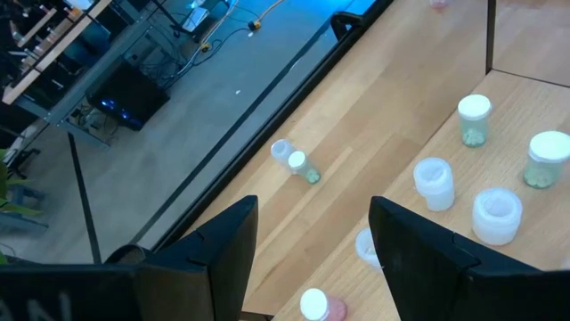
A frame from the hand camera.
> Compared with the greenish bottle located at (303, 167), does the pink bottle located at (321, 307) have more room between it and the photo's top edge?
Yes.
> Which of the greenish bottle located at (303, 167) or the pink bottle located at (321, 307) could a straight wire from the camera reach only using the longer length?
The greenish bottle.
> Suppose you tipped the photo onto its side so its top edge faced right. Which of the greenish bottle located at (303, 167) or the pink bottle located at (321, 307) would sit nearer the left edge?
The pink bottle.
